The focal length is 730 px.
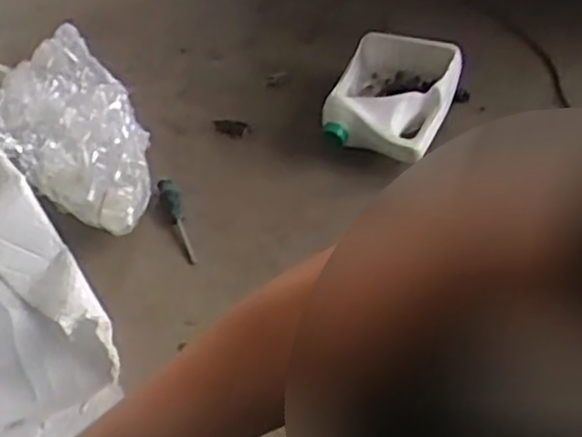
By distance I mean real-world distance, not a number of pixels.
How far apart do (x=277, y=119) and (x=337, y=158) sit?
18.0 cm

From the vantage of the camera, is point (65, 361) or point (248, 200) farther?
point (248, 200)

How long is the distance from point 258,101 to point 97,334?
61.7 cm

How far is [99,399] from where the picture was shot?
0.965 metres

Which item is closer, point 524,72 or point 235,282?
point 235,282

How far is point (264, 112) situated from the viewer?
4.722 feet

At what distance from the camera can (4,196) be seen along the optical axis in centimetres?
119.1

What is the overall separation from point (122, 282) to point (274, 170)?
13.65 inches

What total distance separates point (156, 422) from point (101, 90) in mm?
1078

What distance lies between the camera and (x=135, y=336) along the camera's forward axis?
1.083 m

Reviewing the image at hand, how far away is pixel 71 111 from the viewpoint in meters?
1.329

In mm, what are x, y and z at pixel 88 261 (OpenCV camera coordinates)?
(-321, 67, 1164)

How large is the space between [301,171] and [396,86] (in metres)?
0.354

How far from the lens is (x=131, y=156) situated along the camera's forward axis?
1272mm

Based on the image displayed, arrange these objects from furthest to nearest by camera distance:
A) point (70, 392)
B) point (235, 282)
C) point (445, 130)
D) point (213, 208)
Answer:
point (445, 130) > point (213, 208) > point (235, 282) > point (70, 392)

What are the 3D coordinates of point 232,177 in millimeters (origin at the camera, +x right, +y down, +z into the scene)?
(-103, -72, 1296)

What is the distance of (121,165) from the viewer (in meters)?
1.249

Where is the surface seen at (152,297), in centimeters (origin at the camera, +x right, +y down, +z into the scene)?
(-21.2, 12.1, 112.1)

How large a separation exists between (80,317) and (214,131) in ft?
1.664

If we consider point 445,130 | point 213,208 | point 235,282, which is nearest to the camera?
point 235,282

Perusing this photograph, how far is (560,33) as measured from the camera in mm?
1492

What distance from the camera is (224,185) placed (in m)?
1.285

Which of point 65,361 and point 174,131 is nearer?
point 65,361
